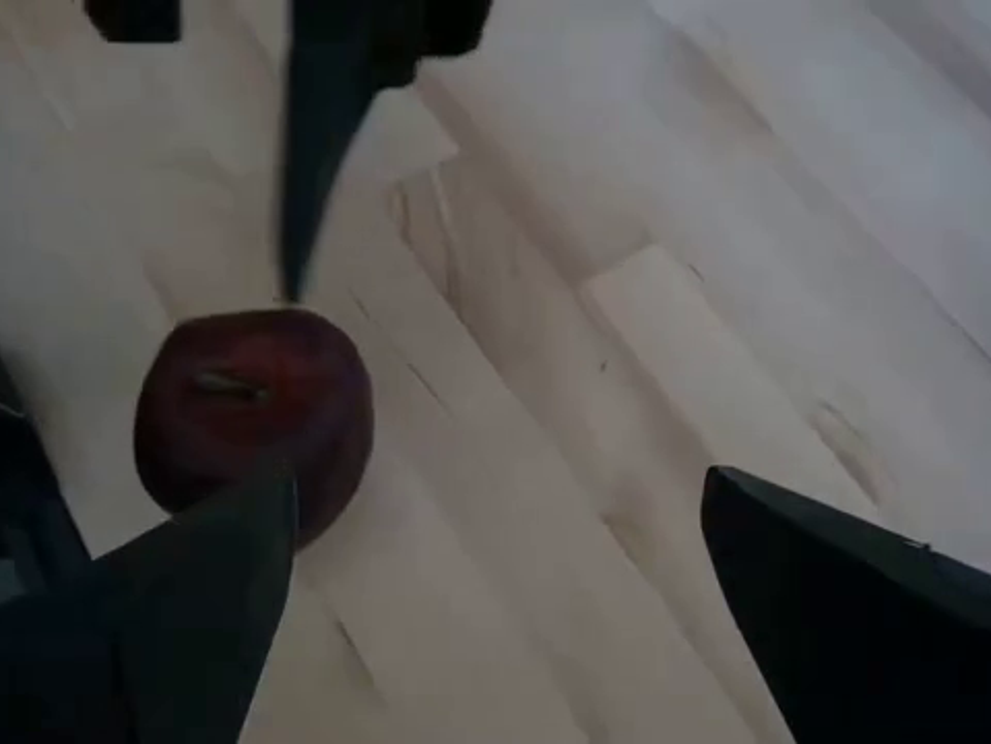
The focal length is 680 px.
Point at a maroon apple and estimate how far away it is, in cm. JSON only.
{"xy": [257, 399], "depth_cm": 16.4}
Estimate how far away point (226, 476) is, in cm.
15.8
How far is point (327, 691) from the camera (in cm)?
20.4
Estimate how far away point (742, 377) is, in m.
0.261
